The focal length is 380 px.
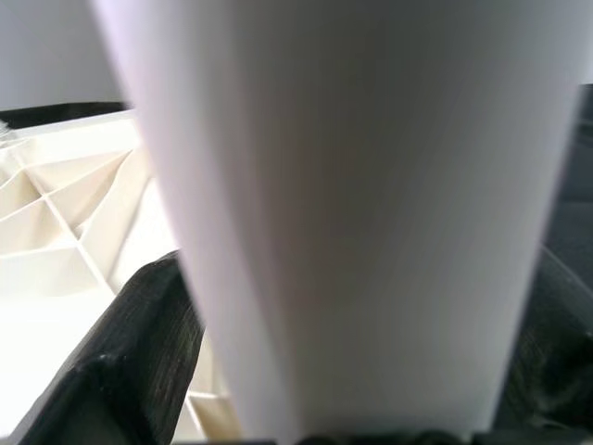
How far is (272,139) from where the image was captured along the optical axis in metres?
0.05

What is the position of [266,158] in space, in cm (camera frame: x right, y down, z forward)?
(-0.4, -0.8, 4.8)

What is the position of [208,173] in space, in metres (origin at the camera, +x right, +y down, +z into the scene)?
(-0.013, -0.006, 0.054)

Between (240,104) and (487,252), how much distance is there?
43 millimetres

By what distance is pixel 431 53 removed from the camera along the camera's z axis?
0.138ft

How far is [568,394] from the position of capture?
6.1 centimetres

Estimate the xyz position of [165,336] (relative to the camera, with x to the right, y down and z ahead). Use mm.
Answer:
(-23, 20, 65)

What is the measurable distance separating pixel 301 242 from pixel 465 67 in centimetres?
3.0

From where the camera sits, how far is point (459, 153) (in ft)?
0.16

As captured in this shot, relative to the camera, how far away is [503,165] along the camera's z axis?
61mm

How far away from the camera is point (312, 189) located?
1.87 inches

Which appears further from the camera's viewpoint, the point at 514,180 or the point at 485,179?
the point at 514,180

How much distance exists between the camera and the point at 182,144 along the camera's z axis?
0.180ft

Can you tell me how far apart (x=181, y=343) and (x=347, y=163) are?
0.05 metres

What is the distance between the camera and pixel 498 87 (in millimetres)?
50

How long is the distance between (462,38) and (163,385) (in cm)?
6.9

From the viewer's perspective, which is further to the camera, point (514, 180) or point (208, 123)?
point (514, 180)

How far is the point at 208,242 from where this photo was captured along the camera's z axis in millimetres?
60
